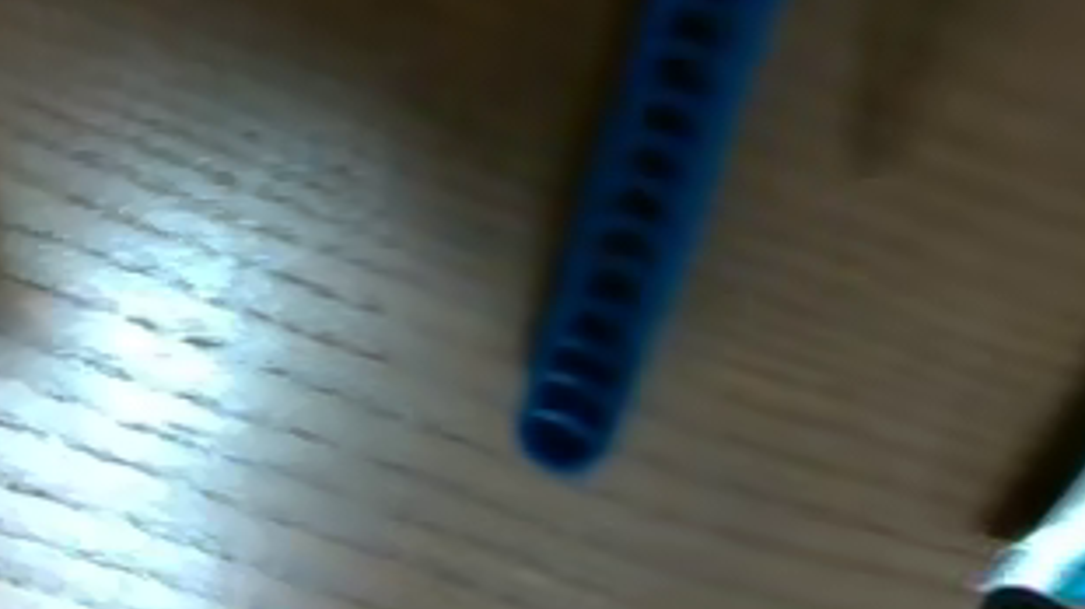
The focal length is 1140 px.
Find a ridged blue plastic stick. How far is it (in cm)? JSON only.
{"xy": [687, 40], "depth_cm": 11.0}
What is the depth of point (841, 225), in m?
0.12
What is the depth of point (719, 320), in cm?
12.7
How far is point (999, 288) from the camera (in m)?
0.13
